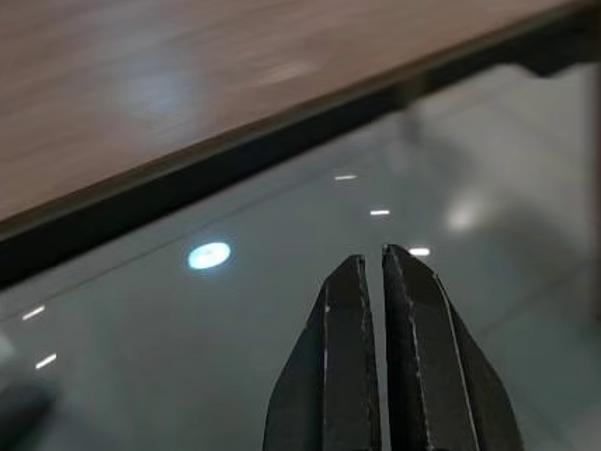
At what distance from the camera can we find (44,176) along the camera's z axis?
30.8 cm

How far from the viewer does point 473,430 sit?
6.6cm

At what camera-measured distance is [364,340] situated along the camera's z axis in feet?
0.255

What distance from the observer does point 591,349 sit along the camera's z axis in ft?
2.925

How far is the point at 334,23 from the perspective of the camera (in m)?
0.385

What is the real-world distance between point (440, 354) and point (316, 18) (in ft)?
1.159

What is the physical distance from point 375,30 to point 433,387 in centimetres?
34.1

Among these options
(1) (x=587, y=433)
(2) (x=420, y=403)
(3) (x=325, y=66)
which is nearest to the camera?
(2) (x=420, y=403)

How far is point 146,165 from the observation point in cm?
31.0

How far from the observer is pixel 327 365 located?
2.94 inches

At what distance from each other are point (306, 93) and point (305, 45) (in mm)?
53

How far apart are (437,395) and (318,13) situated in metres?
0.367

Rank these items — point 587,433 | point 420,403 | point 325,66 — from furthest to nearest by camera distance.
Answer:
point 587,433 → point 325,66 → point 420,403

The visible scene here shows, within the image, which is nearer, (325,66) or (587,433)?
(325,66)

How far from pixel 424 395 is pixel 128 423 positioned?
90.8cm

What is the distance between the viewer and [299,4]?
0.405m

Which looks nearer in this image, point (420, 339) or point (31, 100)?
point (420, 339)

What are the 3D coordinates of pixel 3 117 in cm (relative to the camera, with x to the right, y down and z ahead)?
(-17.6, -6.4, 34.6)

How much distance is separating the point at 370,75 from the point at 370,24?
0.197 feet

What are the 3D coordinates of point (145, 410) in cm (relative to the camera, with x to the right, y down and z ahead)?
(-23.6, 28.2, 90.1)

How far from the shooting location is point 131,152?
1.032 ft

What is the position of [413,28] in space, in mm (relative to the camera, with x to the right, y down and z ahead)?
(76, -132, 374)
